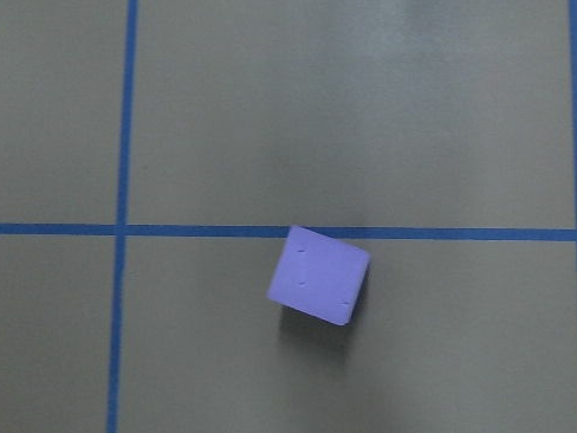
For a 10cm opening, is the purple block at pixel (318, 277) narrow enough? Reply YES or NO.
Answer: YES
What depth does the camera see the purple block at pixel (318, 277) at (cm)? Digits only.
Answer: 41
